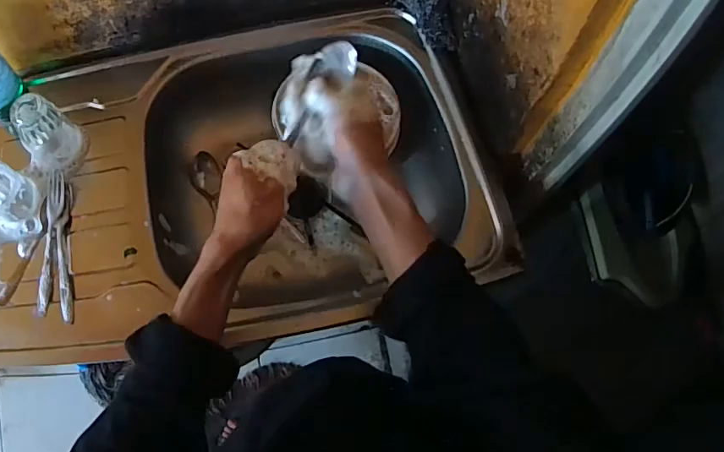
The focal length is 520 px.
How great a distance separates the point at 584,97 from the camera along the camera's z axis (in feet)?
1.512

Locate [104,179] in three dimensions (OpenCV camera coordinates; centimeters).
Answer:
(-29.8, -4.9, 55.5)

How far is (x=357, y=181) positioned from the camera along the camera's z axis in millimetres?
443

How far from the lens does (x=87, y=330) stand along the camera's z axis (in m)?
0.496

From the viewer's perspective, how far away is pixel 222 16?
616mm

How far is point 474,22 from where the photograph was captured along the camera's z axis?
583mm

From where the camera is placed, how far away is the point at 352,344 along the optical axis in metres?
1.457

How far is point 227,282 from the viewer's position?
409 mm

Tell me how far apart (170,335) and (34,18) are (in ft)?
1.405

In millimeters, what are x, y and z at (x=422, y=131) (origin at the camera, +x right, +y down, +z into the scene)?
(82, -121, 683)

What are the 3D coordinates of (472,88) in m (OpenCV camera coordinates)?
(0.143, -0.162, 0.626)

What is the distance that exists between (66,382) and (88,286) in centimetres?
101.4

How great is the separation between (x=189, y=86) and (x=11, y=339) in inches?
18.59

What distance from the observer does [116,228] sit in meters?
0.542

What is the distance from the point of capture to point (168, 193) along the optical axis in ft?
2.082
